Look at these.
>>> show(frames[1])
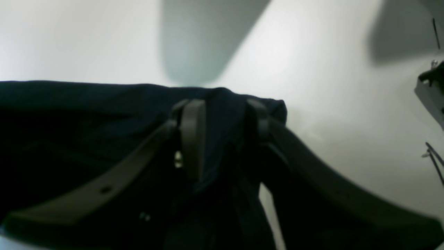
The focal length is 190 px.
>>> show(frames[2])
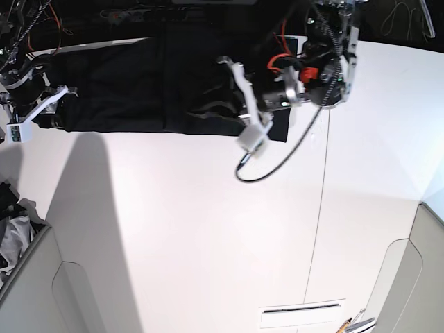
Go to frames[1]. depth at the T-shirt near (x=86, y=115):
0.158 m
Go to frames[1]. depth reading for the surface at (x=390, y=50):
0.190 m
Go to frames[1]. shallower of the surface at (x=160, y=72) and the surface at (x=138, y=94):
the surface at (x=138, y=94)
